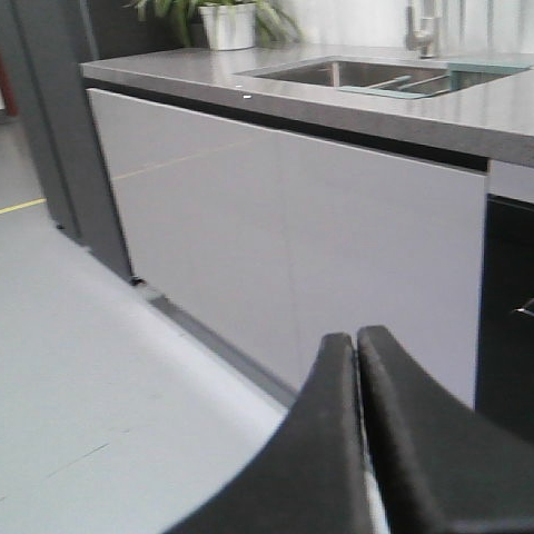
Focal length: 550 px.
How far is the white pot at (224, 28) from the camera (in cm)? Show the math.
Real span ~ 15.4 cm
Edges: (204, 29), (254, 27)
Apparent span = sqrt((254 - 204)**2 + (29 - 27)**2) = 50 px
Distance = focal length * real span / apparent span = 550 * 15.4 / 50 = 169.4 cm
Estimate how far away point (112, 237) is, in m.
1.975
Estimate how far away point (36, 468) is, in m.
1.245
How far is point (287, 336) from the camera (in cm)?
128.1
